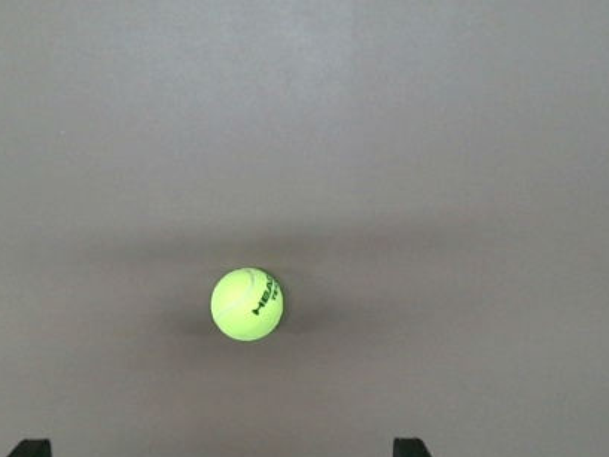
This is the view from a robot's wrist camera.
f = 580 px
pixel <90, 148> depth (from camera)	20.9 in.
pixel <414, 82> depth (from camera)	21.0 in.
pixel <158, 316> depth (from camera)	22.2 in.
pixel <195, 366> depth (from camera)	22.6 in.
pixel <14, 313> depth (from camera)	21.9 in.
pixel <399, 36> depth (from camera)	20.6 in.
